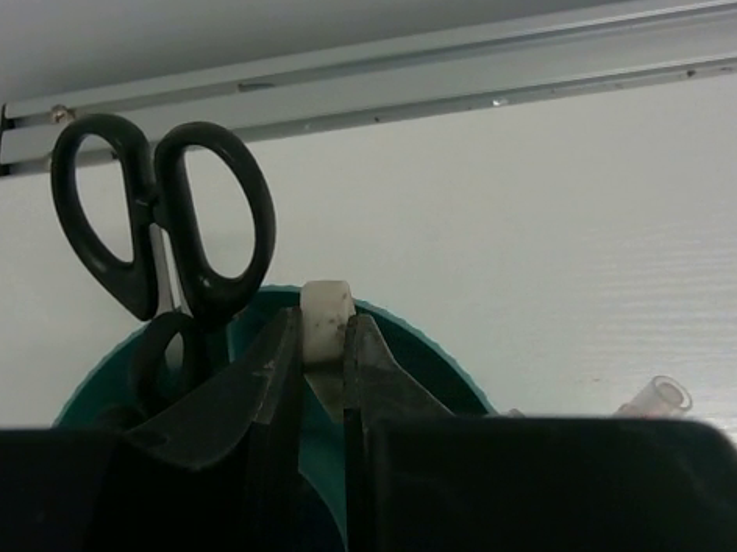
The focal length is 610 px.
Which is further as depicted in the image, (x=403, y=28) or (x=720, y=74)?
(x=403, y=28)

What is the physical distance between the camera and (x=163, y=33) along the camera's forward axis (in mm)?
330

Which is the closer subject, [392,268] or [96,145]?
[392,268]

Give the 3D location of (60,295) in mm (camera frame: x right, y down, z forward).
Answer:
(-154, 10, 298)

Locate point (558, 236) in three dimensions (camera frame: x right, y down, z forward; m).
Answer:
(0.081, -0.017, 0.264)

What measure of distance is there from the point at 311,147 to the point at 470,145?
7.6cm

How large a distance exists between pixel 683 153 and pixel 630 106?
31mm

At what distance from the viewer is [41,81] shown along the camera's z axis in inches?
14.33

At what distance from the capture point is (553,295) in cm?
25.9

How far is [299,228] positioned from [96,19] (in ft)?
0.540

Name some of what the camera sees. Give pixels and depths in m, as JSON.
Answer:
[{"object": "organiser", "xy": [447, 360], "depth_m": 0.165}]

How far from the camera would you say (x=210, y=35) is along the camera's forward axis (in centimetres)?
33.4

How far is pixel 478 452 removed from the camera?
34 millimetres

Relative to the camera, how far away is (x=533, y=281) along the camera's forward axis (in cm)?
26.2

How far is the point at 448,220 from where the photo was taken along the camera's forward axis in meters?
0.275

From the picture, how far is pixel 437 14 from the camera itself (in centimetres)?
33.0

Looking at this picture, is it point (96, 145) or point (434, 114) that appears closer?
point (434, 114)

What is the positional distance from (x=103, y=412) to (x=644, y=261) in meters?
0.213
